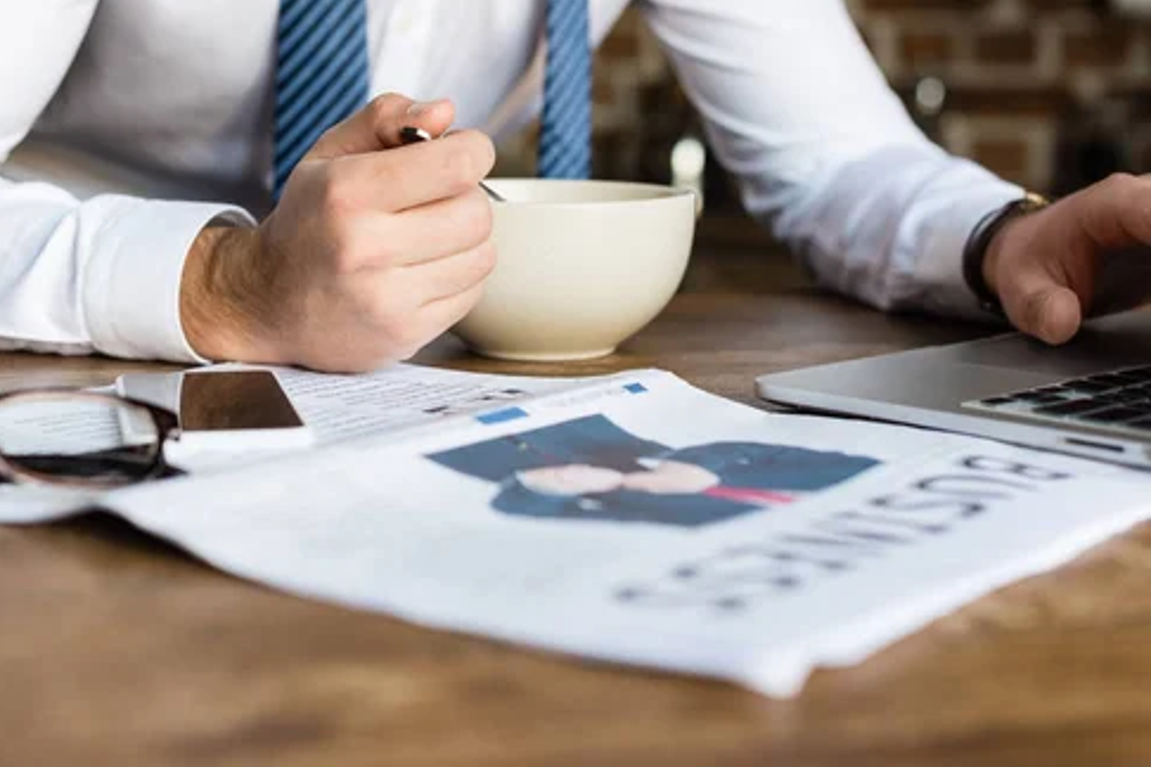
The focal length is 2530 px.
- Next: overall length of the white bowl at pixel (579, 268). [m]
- 0.14 meters
